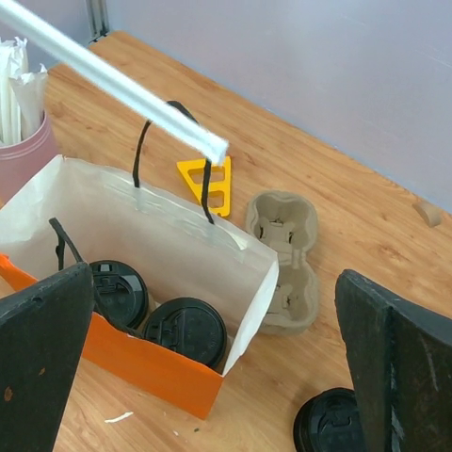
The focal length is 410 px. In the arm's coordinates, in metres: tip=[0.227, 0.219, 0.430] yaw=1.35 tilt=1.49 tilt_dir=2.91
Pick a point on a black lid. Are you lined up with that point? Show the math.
Black lid: pixel (185, 327)
Going straight down, the gripper lands at: (187, 433)
Gap right in the image ~ -0.010 m
Gap up in the image ~ 0.085 m
Image right, in the arm's axes = (cos(yaw), sin(yaw)) = (cos(1.35), sin(1.35)) = (0.219, 0.976)
Image up, in the arm's axes = (-sin(yaw), cos(yaw)) = (-0.976, 0.219)
Move = gap right * image right + gap up * image up = -0.010 * (0.219, 0.976) + 0.085 * (-0.976, 0.219) = (-0.085, 0.009) m
Target = tip + move = (0.227, 0.219) + (-0.085, 0.009) = (0.142, 0.228) m
Length of the move = sqrt((-0.085)**2 + 0.009**2) = 0.085 m
Lined up (within 0.02 m)? 0.085 >= 0.02, so no
